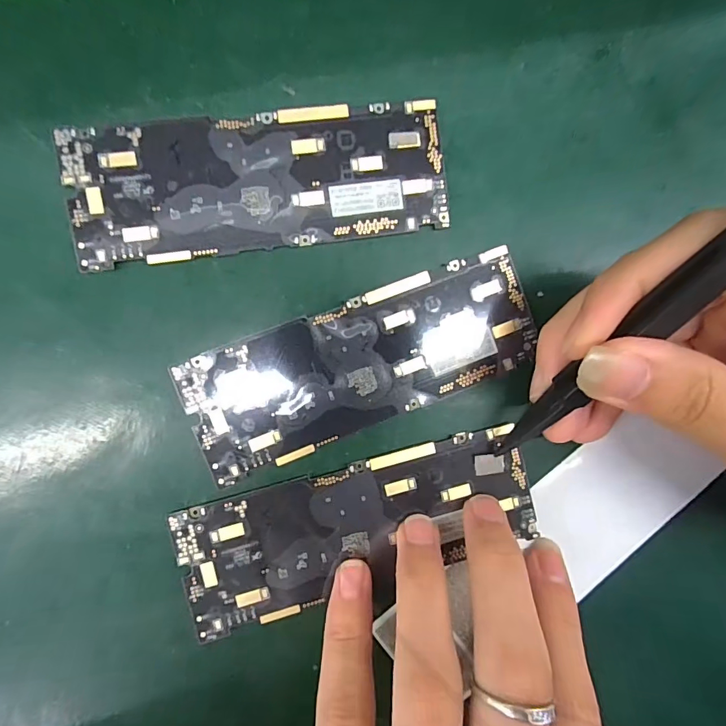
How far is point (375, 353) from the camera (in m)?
0.154
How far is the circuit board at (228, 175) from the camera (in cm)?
14.9
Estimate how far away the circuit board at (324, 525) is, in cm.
15.4
